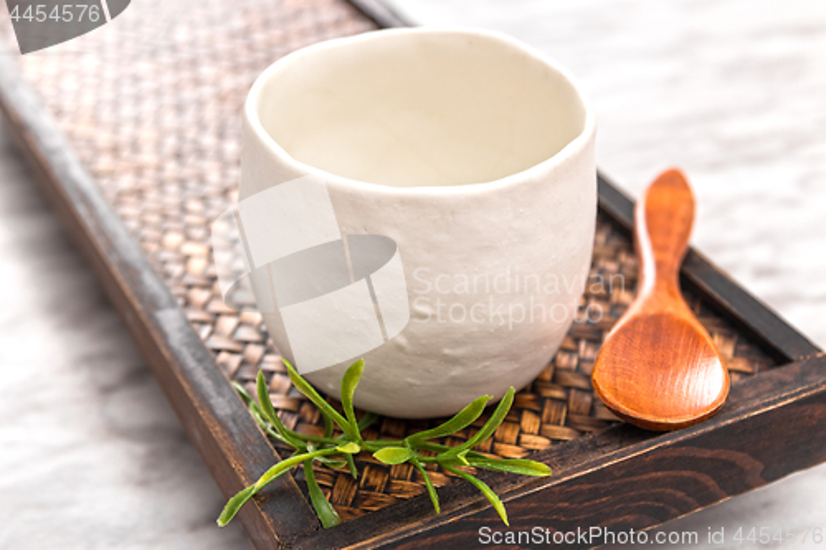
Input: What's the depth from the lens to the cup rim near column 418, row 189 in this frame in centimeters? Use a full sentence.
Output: The image puts the cup rim near column 418, row 189 at a depth of 27.0 cm.
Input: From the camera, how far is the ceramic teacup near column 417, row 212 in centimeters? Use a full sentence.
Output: The distance between the lens and the ceramic teacup near column 417, row 212 is 27.0 cm.
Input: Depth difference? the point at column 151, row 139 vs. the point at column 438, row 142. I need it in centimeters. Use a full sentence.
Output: How much farther the point at column 151, row 139 is than the point at column 438, row 142 from the camera: 7.5 cm.
